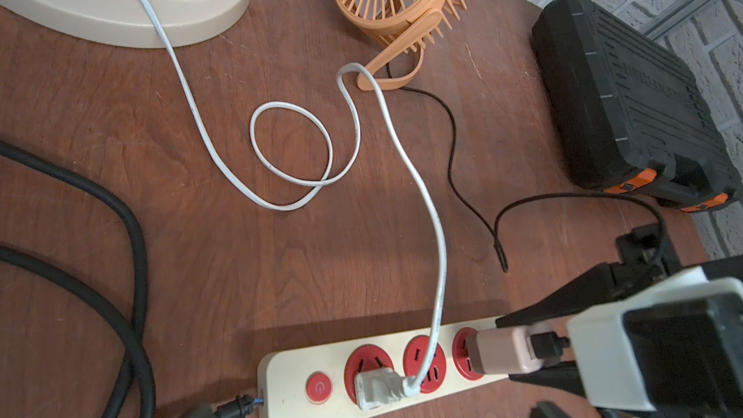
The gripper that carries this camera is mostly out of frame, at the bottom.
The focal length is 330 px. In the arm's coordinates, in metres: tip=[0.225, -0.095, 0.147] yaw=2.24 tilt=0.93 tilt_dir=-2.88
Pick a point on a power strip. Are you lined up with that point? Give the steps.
Power strip: pixel (306, 406)
Spot straight below the gripper: (280, 386)
Gap right in the image ≈ 0.016 m
Gap up in the image ≈ -0.010 m
Image right, in the arm's axes = (cos(yaw), sin(yaw)) = (cos(2.24), sin(2.24)) = (-0.620, 0.784)
Image up, in the arm's axes = (-sin(yaw), cos(yaw)) = (-0.784, -0.620)
Move = gap right * image right + gap up * image up = 0.016 * (-0.620, 0.784) + (-0.010) * (-0.784, -0.620) = (-0.002, 0.019) m
Target = tip + move = (0.225, -0.095) + (-0.002, 0.019) = (0.223, -0.076) m
Length of the move = sqrt((-0.002)^2 + 0.019^2) = 0.019 m
Lined up (within 0.02 m)? 0.019 < 0.02, so yes
